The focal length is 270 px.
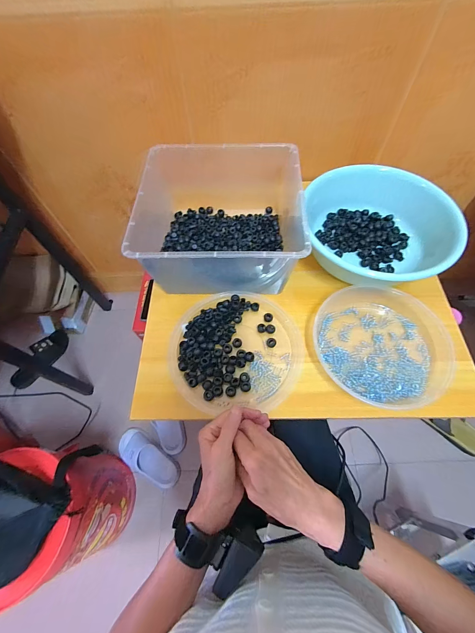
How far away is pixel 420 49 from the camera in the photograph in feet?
1.653

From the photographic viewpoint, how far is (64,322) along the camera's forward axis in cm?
103.0

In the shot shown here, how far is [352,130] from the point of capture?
61.9 centimetres

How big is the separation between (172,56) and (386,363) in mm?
676

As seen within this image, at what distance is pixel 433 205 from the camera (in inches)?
20.63

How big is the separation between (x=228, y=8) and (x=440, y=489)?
125.1cm

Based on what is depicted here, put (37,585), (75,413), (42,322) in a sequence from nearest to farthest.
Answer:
(37,585) < (75,413) < (42,322)

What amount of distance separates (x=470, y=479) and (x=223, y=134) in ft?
3.862

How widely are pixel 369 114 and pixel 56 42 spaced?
61.5 centimetres

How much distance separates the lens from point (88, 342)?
106.3cm

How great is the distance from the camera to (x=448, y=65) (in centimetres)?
53.0

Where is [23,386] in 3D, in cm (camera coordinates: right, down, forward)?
(-76.1, 25.0, 95.7)

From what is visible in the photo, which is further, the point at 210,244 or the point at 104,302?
the point at 104,302

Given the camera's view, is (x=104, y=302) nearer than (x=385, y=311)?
No

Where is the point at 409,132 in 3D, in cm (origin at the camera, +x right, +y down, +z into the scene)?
(39.3, -42.0, 62.5)

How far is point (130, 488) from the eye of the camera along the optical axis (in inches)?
29.89

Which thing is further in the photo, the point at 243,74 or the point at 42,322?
the point at 42,322

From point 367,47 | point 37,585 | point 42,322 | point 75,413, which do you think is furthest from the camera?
point 42,322

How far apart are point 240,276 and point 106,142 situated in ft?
1.515

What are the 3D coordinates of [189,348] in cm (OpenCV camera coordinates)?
(-8.7, 5.8, 48.4)

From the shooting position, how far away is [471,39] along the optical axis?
19.70 inches

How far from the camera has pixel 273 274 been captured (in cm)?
54.4

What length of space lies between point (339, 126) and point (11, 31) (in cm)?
63.3
